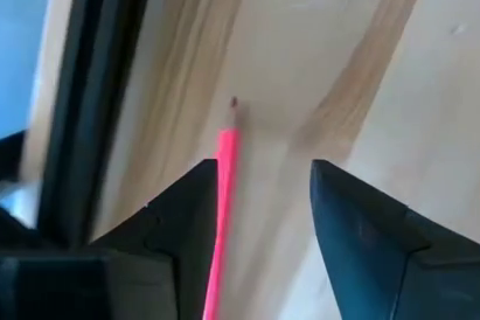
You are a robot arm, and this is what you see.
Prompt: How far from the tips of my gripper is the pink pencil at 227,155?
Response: That's about 1.7 inches.

